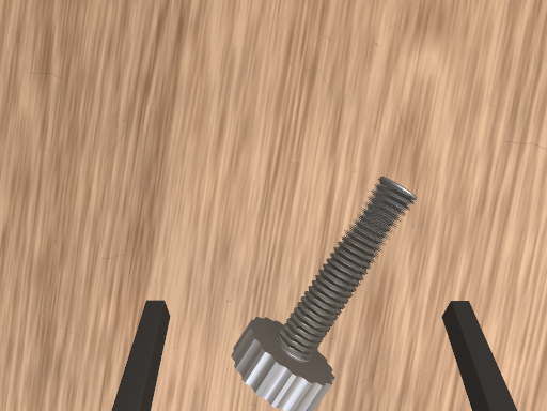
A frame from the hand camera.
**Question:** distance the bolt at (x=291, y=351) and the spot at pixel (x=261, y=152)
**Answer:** 10.2 centimetres

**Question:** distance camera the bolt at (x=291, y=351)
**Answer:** 18.4 centimetres

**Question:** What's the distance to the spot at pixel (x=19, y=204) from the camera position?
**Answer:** 23.4 centimetres

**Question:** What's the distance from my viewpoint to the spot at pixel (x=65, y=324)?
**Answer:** 23.3 centimetres

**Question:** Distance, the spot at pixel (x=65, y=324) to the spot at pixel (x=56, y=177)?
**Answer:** 8.6 centimetres

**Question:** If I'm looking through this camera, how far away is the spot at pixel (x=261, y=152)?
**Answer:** 21.5 centimetres

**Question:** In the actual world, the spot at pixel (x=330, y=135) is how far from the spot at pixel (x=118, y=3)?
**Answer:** 13.9 centimetres

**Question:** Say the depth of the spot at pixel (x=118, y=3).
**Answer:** 22.2 centimetres

